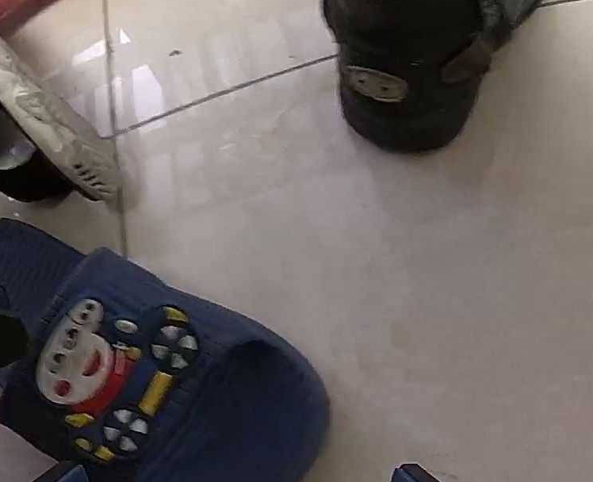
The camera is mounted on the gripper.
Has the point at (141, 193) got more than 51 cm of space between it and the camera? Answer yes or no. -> no
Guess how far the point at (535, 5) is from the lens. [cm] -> I'd say 26.9 cm.
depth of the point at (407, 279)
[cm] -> I'd say 22.7 cm.
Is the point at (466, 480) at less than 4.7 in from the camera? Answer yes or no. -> no
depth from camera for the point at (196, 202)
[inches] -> The point at (196, 202) sits about 10.4 in away.
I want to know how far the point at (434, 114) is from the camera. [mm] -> The camera is 231 mm from the point at (434, 114).
